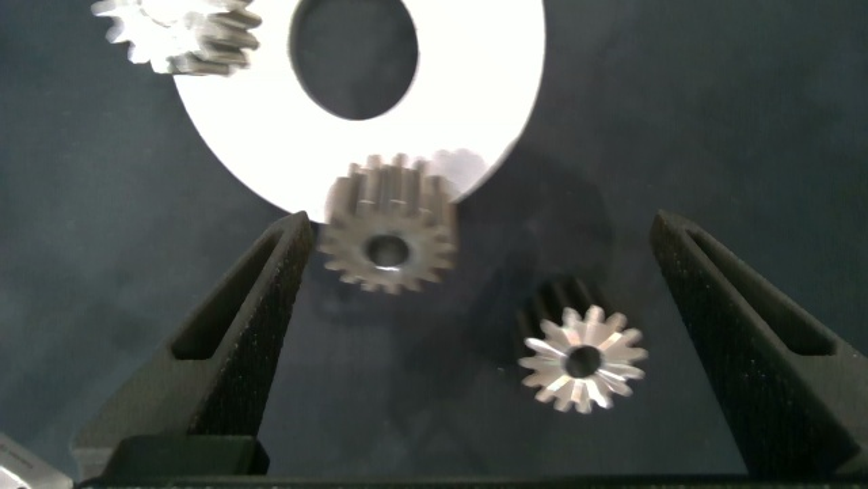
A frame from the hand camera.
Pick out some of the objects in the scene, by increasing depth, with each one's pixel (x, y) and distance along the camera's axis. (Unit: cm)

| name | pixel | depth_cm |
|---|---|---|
| silver metal gear | [175, 37] | 13.0 |
| silver metal gear | [389, 228] | 13.8 |
| white ring | [474, 88] | 16.0 |
| silver metal gear | [586, 359] | 17.9 |

